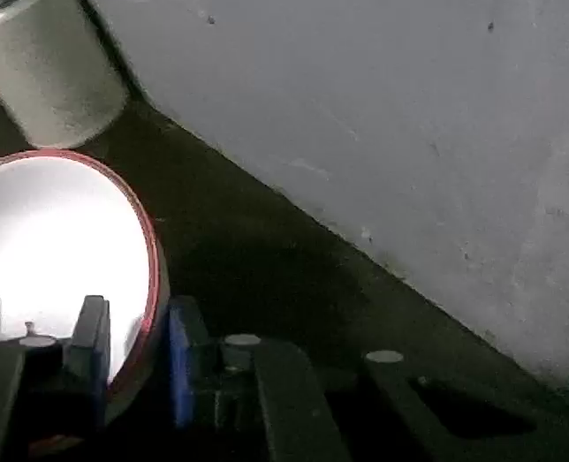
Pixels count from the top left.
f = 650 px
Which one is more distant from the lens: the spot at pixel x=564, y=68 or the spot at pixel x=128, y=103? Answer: the spot at pixel x=128, y=103
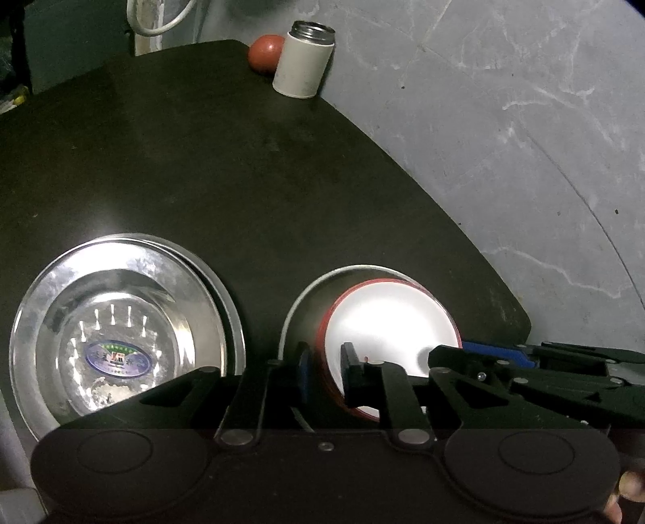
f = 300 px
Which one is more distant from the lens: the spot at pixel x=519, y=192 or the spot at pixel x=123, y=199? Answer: the spot at pixel x=519, y=192
